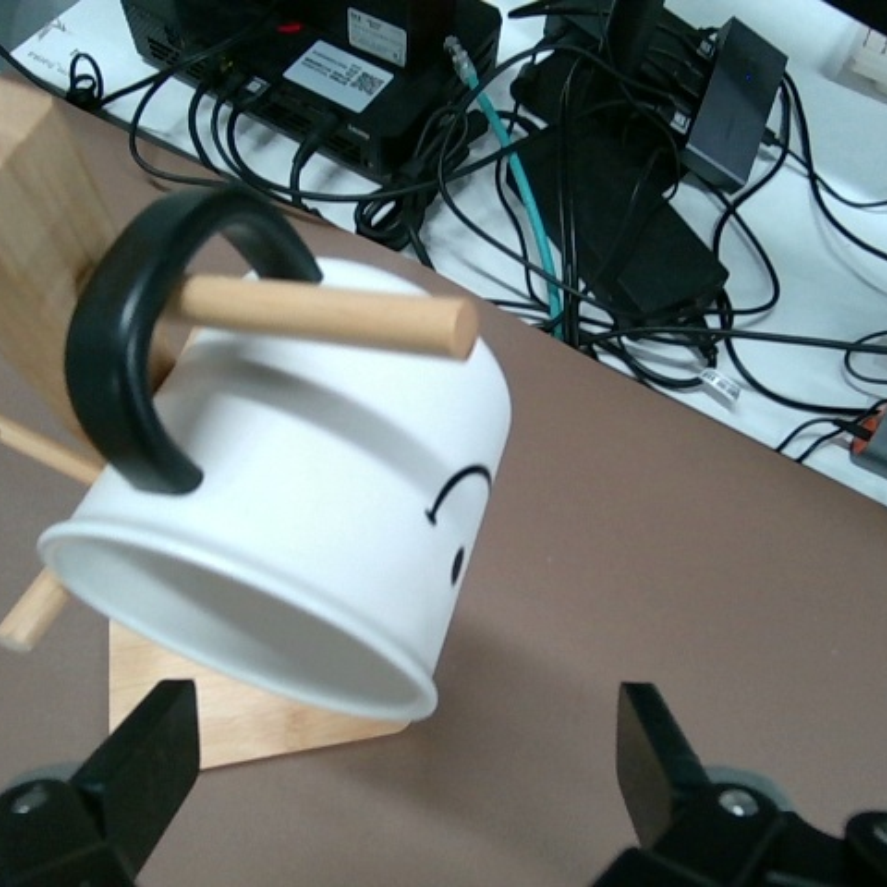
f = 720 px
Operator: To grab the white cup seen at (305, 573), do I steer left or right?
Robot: Looks like left.
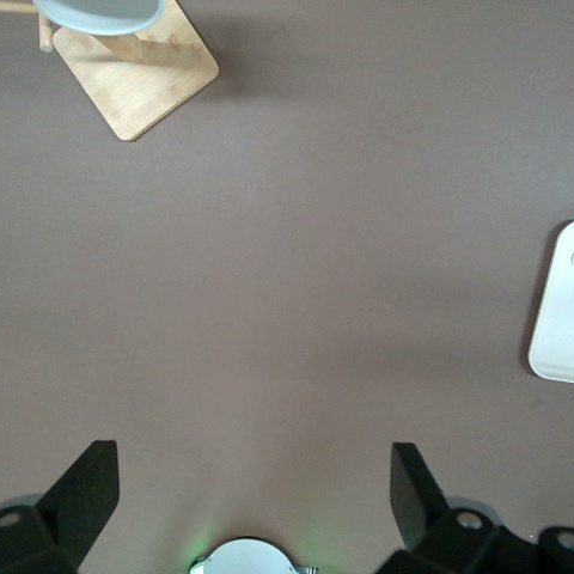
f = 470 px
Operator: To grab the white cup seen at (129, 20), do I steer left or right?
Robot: Looks like left.
